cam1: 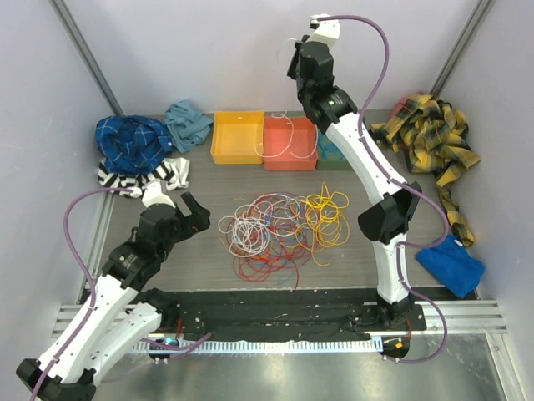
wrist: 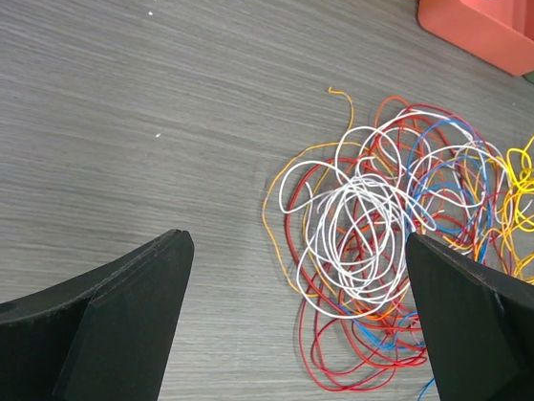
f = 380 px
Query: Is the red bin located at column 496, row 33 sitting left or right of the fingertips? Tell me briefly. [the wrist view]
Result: Right for the red bin located at column 496, row 33.
